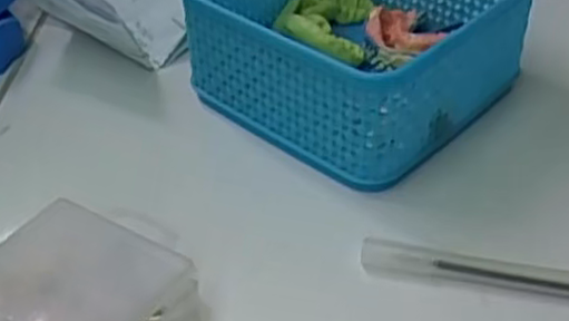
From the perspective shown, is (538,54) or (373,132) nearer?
(373,132)

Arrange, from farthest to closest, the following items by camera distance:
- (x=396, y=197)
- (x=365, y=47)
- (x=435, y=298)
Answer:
(x=365, y=47) → (x=396, y=197) → (x=435, y=298)

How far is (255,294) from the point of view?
324 mm

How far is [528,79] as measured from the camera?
1.399 feet

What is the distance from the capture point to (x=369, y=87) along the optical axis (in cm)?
32.5

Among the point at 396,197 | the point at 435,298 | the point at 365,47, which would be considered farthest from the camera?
the point at 365,47

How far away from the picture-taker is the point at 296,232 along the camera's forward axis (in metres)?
0.35

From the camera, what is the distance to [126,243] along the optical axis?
299mm

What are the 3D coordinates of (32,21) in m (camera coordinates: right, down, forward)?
(-0.154, -0.085, 0.491)

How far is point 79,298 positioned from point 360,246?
0.383 feet

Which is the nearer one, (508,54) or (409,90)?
(409,90)

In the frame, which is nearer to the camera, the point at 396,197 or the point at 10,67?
the point at 396,197

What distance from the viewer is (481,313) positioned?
31.8 cm

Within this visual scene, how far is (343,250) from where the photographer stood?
33.8 centimetres

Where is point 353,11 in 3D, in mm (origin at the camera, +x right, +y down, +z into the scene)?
(39, -83, 455)

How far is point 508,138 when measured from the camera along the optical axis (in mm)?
398

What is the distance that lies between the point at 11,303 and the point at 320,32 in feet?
0.69

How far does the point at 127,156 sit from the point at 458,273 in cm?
16.0

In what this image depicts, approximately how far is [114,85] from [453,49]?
7.22 inches

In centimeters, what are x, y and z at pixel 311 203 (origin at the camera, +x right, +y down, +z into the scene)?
(1.2, 1.9, 36.1)

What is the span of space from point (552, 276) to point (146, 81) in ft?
0.75

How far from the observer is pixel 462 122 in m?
0.39

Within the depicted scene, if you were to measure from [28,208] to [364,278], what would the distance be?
15.8 cm
